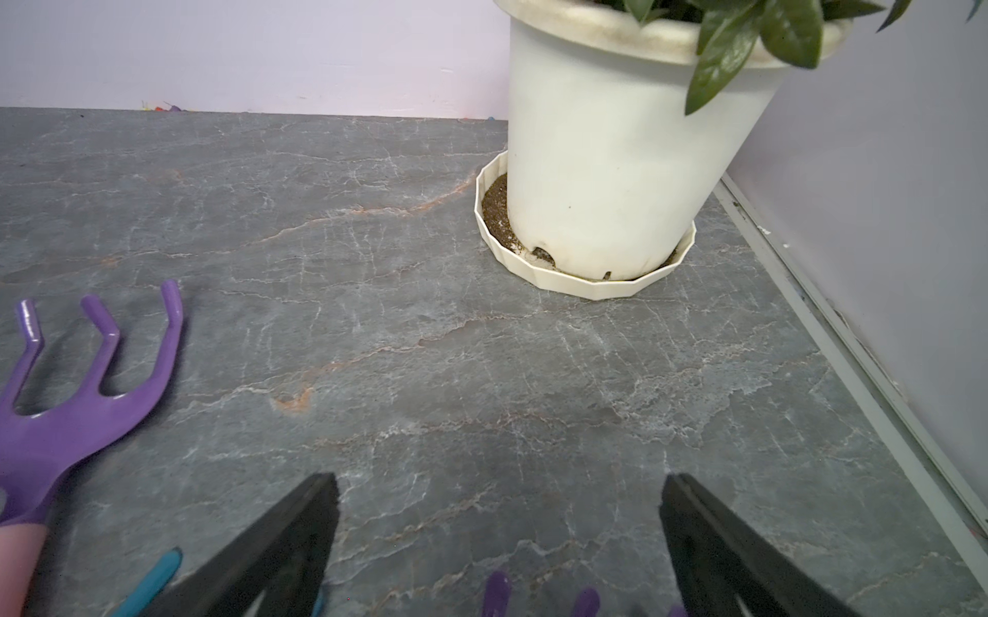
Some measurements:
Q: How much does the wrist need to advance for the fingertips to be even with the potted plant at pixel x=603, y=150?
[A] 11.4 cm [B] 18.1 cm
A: A
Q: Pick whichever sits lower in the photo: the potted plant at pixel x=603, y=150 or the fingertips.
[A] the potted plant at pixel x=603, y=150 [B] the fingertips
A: B
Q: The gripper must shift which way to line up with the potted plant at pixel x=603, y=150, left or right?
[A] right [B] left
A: A
